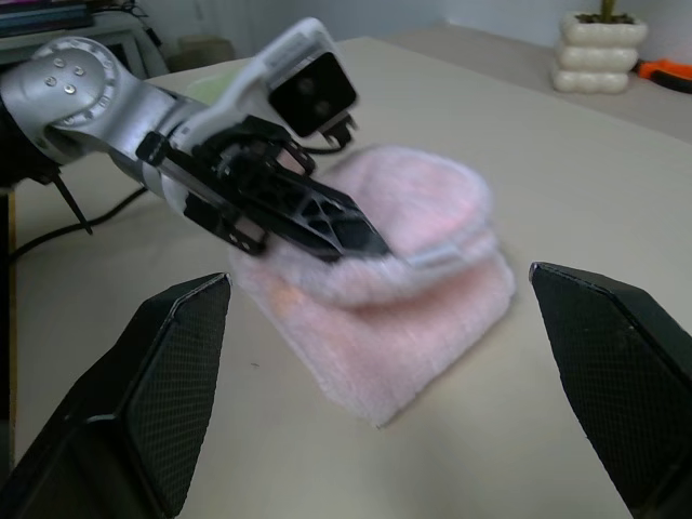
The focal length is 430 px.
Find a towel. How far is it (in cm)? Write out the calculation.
Location: (375, 327)
Edge pixels: (293, 350), (487, 187)
Apparent size = sqrt((487 - 293)^2 + (350 - 187)^2) = 253 px
Actual size ≈ 13.7 cm
Distance from the camera = focal length * actual size / apparent size = 430 * 13.7 / 253 = 23.3 cm
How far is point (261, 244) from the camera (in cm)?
21.0
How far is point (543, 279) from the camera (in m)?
0.095
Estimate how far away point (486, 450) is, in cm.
18.8
